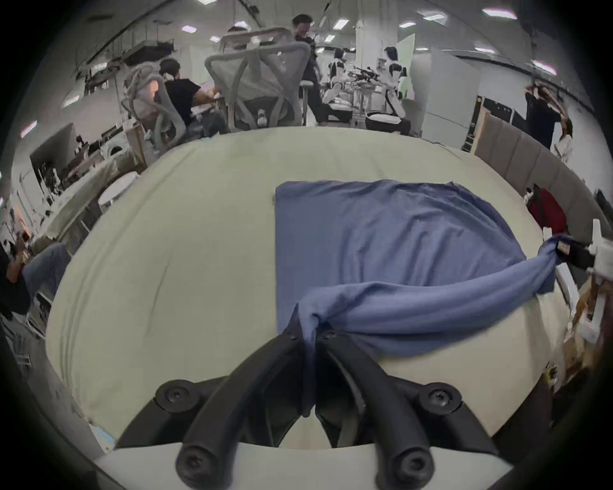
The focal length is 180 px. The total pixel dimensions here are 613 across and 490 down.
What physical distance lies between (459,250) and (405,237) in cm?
11.8

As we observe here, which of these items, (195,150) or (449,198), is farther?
(195,150)

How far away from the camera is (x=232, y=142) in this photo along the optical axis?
67.0cm

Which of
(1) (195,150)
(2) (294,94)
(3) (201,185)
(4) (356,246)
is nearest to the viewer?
(4) (356,246)

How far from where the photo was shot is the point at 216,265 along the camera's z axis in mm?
248

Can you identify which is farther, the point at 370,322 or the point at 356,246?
the point at 356,246

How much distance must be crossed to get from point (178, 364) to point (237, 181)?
1.323 feet

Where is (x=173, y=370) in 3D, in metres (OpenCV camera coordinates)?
(-0.158, 0.149, 0.143)

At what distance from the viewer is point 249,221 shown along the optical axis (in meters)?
0.314

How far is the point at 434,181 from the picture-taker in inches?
17.43

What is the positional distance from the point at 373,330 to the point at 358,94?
4.022 metres

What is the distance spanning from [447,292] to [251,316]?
239 millimetres

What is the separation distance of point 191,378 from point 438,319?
0.293 meters

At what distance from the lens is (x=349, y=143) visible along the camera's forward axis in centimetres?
61.5

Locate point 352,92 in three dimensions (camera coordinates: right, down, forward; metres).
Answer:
(0.878, -2.954, 2.629)

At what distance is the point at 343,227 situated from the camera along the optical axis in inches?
11.49

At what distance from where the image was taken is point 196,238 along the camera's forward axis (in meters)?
0.285

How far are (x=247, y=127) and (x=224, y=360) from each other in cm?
109.2

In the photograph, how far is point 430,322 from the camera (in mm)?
165

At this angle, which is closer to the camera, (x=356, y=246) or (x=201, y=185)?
(x=356, y=246)

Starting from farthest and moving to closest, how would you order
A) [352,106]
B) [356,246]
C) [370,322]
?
[352,106], [356,246], [370,322]

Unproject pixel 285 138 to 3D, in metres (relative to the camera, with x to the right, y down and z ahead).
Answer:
(-0.087, -0.433, 0.657)

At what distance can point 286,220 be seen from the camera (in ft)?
1.007
